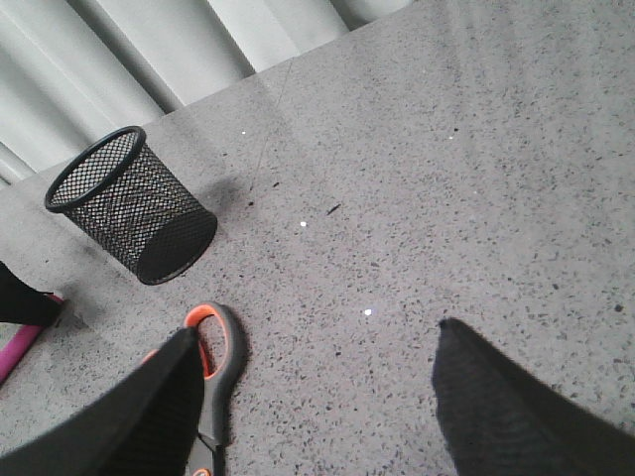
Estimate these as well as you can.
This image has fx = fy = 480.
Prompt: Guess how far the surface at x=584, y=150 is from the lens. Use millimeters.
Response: 274 mm

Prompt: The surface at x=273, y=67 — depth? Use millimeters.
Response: 599 mm

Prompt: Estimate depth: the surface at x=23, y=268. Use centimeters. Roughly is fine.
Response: 54 cm

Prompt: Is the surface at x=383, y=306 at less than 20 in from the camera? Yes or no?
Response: yes

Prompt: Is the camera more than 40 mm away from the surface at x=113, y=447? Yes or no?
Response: yes

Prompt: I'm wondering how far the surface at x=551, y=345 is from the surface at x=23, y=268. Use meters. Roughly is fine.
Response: 0.55 m

